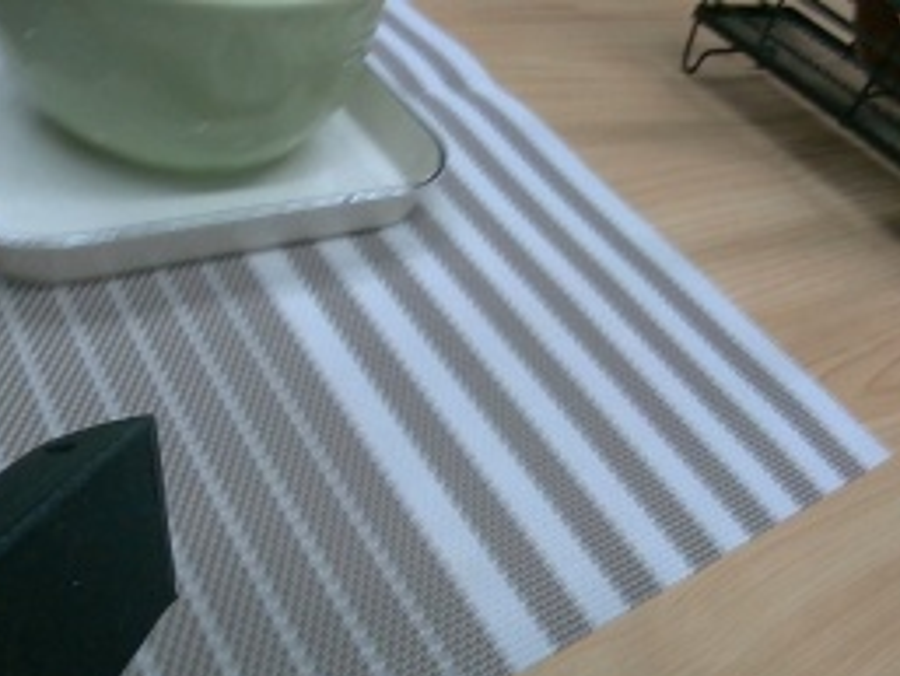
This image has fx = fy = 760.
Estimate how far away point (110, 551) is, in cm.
7.7
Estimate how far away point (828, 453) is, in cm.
22.9
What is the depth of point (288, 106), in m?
0.214
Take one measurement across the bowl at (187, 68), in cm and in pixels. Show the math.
Real span ≈ 9.0 cm
Opposite edges: (22, 85), (351, 85)
Apparent span = 351 - 22 = 329 px
